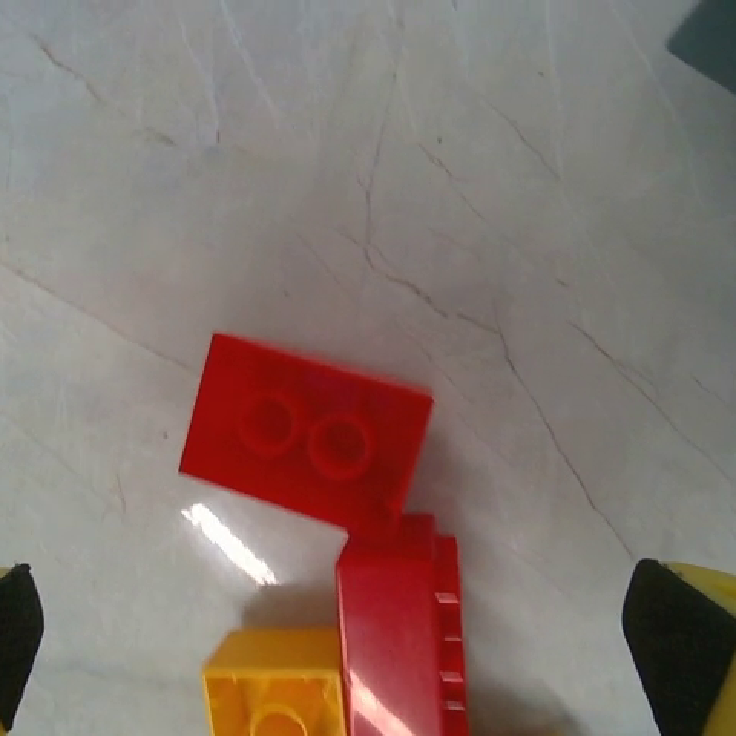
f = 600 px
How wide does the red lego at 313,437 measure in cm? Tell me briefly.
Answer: Somewhere near 3.1 cm.
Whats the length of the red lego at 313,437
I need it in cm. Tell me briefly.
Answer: Looks like 4.7 cm.
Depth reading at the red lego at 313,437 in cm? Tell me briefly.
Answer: Looks like 12.3 cm.
